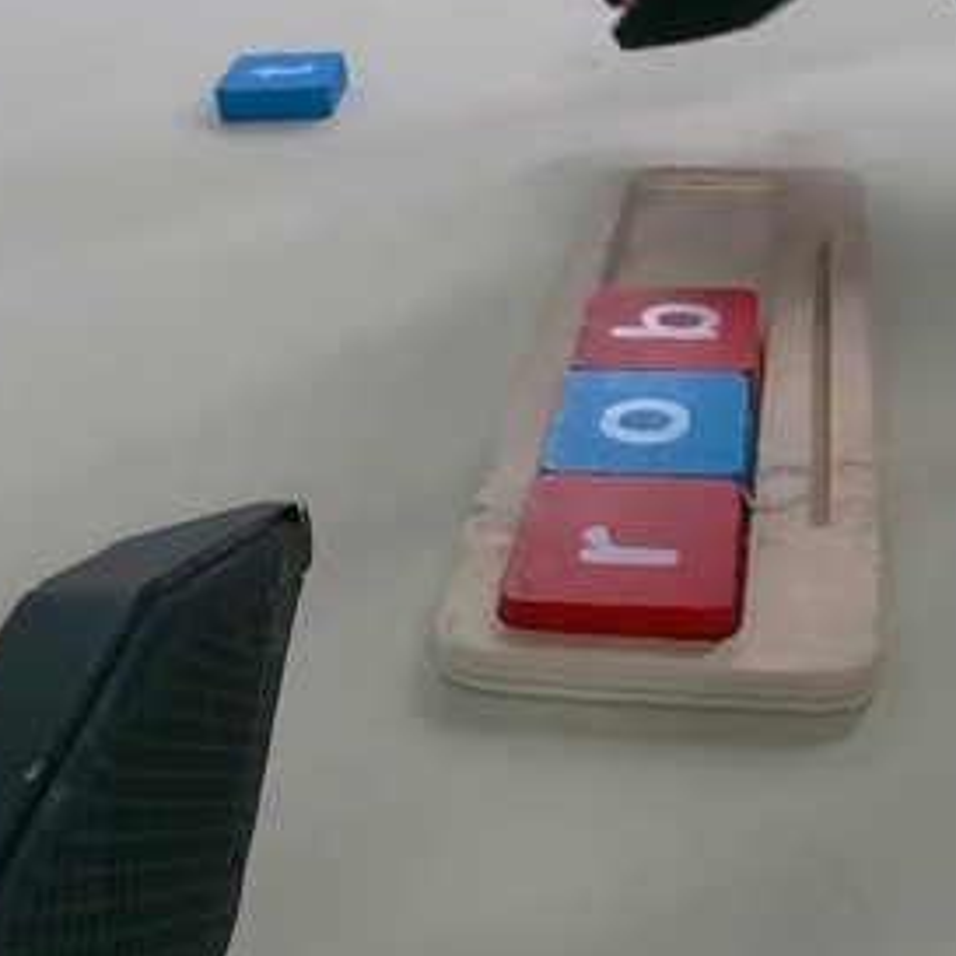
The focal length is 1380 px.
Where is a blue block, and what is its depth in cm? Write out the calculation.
Position in the image: (625, 421)
Edge pixels: (556, 420), (752, 428)
Apparent size = sqrt((752 - 556)^2 + (428 - 420)^2) = 196 px
Real size: about 3.0 cm
Distance from the camera = focal length * real size / apparent size = 1380 * 3.0 / 196 = 21.1 cm
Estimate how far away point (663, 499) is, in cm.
19.6
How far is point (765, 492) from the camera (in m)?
0.204
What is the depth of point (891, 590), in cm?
19.7
